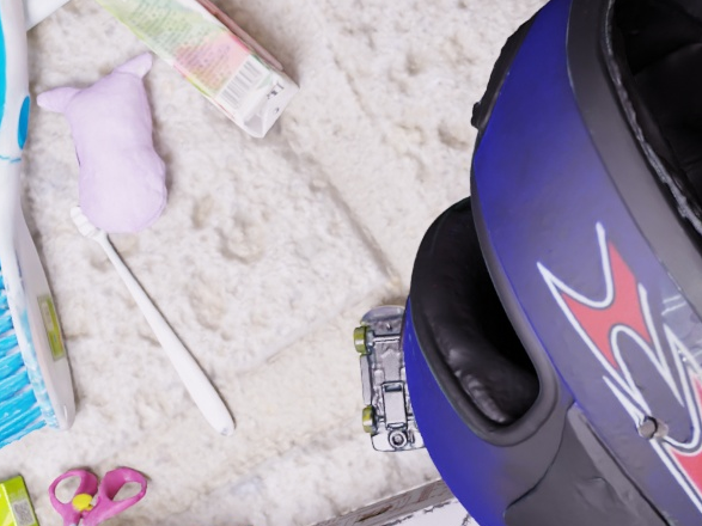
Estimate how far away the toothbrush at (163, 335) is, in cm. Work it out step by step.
Opposite edges: (77, 206), (230, 434)
Real size across the view ~ 17.9 cm
Apparent size = sqrt((230 - 77)**2 + (434 - 206)**2) = 275 px
Focal length ~ 1100 px
Depth = focal length * real size / apparent size = 1100 * 17.9 / 275 = 71.6 cm
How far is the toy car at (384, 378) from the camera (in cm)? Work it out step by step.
Opposite edges: (375, 307), (396, 451)
Real size across the view ~ 9.0 cm
Apparent size = sqrt((396 - 375)**2 + (451 - 307)**2) = 146 px
Depth = focal length * real size / apparent size = 1100 * 9.0 / 146 = 67.8 cm
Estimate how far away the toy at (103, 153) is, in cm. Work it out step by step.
Opposite edges: (96, 81), (151, 223)
Real size across the view ~ 9.6 cm
Apparent size = sqrt((151 - 96)**2 + (223 - 81)**2) = 152 px
Depth = focal length * real size / apparent size = 1100 * 9.6 / 152 = 69.5 cm
